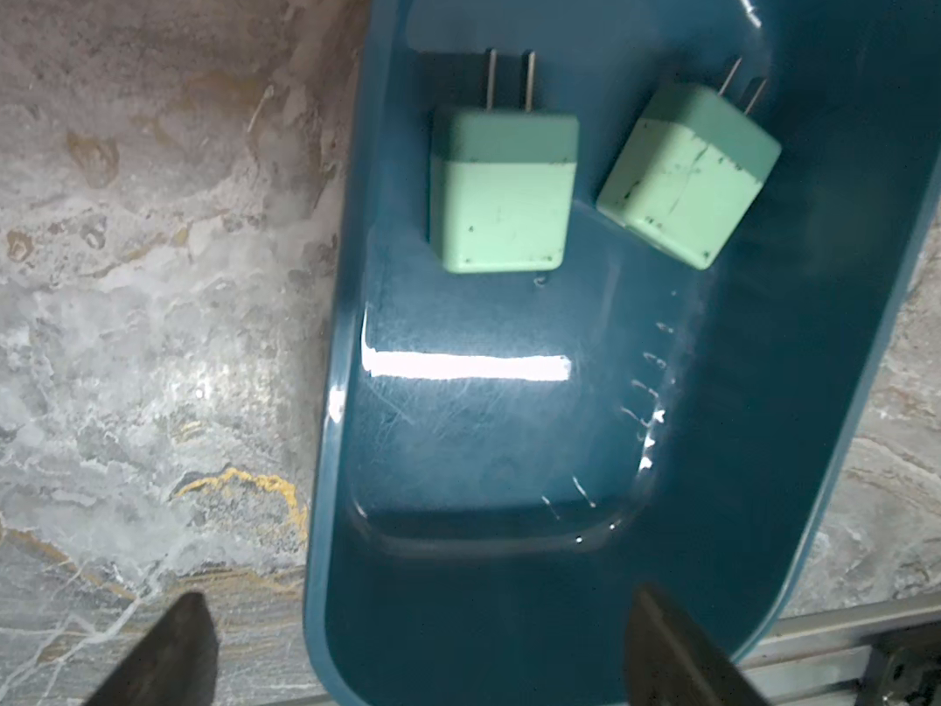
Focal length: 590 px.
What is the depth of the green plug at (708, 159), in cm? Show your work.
Physical span: about 4.4 cm
Edge pixels: (641, 117), (759, 191)
Span in the image = sqrt((759 - 641)^2 + (191 - 117)^2) = 139 px
Distance = focal length * physical span / span in the image = 590 * 4.4 / 139 = 18.7 cm
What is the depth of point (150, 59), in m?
0.17
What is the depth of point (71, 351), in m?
0.18
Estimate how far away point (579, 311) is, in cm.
22.1
